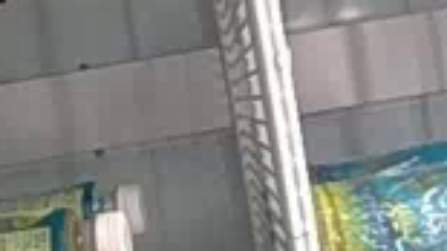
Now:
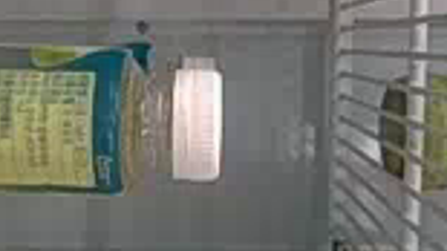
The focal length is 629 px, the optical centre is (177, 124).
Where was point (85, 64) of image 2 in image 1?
[44, 223]
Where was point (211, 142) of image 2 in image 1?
out of view
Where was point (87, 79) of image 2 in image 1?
[45, 232]
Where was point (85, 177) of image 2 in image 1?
out of view
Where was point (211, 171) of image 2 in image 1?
out of view
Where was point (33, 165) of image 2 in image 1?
out of view
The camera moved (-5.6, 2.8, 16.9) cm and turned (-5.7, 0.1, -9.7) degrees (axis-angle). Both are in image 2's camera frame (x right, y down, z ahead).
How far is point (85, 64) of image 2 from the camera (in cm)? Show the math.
Same point in image 1: (44, 223)
Lens distortion: small
Without the rotation = (44, 223) rotated by (5.7, -0.1, 9.7) degrees = (35, 136)
Parallax in y = 136 − 64 = 72 px
Pixels from centre = 136 − 124 = 12 px
Depth = (focal length × move down − pixels from centre × move ahead) ÷ parallax = (629 × 2.8 − 12 × 16.9) ÷ 72 = (1761.2 − 202.8) ÷ 72 = 1558.4 ÷ 72 = 21.6 cm
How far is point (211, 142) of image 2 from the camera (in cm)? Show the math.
Same point in image 1: out of view, so can't triangulate
Depth ≈ 21.8 cm
